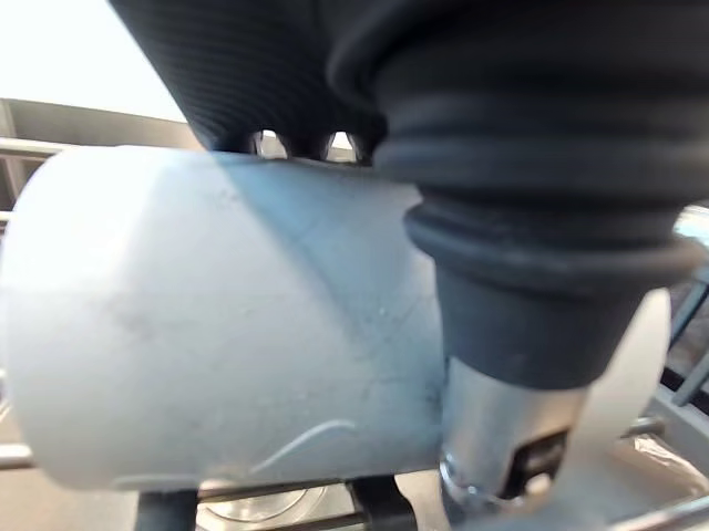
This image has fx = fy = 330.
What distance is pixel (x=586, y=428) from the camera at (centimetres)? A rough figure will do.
About 9 centimetres from the camera.
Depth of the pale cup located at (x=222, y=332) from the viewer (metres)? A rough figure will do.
The depth is 0.07 metres.
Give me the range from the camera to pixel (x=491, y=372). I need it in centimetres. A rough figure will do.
It's 5 centimetres away.
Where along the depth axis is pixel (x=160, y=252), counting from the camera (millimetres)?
Estimated at 69 millimetres.
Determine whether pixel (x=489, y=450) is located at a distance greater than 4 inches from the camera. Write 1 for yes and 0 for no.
0
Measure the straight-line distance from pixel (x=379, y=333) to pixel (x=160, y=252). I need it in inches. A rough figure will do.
approx 2 inches
